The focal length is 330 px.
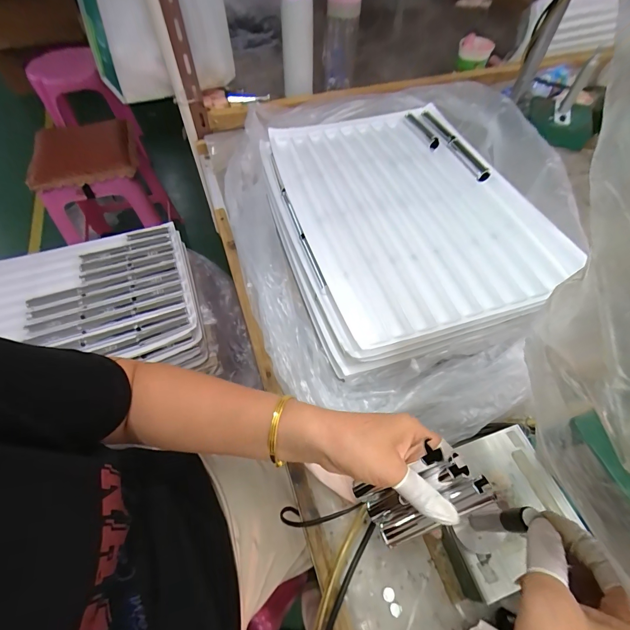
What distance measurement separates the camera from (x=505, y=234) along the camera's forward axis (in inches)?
17.98

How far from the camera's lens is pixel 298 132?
57.2cm

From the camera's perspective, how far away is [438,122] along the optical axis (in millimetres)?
582

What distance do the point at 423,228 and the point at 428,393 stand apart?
214mm

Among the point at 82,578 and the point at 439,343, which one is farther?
the point at 439,343

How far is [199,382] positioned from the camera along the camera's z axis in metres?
0.322

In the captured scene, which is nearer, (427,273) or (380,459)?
(380,459)

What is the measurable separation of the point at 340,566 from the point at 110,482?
0.728 feet

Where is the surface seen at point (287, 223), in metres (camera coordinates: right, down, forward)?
(-0.041, -0.137, 0.500)

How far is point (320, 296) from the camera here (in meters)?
0.416

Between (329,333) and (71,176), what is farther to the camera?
(71,176)

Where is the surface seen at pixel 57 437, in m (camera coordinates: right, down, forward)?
(-0.169, 0.080, 0.220)

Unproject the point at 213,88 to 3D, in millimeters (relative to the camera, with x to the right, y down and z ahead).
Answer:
(-234, -521, 769)

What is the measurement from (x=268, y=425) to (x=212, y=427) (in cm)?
5.3

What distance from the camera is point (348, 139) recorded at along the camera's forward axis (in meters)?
0.581

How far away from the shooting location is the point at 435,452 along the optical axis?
0.258 m

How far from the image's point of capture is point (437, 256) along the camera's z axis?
43.4 cm

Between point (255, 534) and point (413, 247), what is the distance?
417mm

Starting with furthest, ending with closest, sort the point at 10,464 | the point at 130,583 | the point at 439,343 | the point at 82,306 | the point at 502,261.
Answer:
the point at 82,306 > the point at 502,261 > the point at 439,343 > the point at 130,583 > the point at 10,464

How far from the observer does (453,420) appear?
378mm

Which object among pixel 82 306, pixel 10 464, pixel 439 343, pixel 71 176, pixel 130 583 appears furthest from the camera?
pixel 71 176

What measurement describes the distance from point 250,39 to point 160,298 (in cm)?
89.7

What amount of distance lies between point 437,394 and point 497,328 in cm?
10.8
